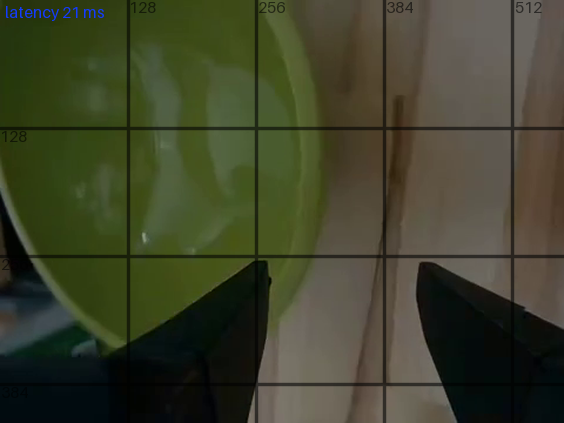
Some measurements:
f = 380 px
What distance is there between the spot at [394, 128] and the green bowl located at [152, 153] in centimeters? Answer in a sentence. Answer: The real-world distance between the spot at [394, 128] and the green bowl located at [152, 153] is approximately 13.5 centimetres.
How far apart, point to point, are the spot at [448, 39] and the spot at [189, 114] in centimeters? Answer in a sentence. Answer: As the crow flies, the spot at [448, 39] to the spot at [189, 114] is 13.5 centimetres.
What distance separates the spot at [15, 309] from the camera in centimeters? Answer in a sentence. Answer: The range from the camera to the spot at [15, 309] is 33.6 centimetres.
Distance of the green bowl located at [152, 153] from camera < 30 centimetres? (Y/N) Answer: Y
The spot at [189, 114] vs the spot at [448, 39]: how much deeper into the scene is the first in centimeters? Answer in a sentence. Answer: The range offset of the spot at [189, 114] beyond the spot at [448, 39] is 6.0 centimetres.
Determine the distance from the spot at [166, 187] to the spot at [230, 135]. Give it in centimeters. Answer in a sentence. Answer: A string stretched from the spot at [166, 187] to the spot at [230, 135] would measure 5.0 centimetres.
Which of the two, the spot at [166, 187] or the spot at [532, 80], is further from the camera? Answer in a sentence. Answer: Seen from the camera, of the spot at [166, 187] and the spot at [532, 80] the further one is the spot at [166, 187].
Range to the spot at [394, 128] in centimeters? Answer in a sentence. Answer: The estimated depth of the spot at [394, 128] from the camera is 17.3 centimetres.
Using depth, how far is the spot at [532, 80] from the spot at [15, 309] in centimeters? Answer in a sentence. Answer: The actual distance between the spot at [532, 80] and the spot at [15, 309] is close to 39.7 centimetres.
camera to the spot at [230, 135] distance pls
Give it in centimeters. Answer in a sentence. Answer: From where the picture was taken, the spot at [230, 135] is about 20.6 centimetres away.
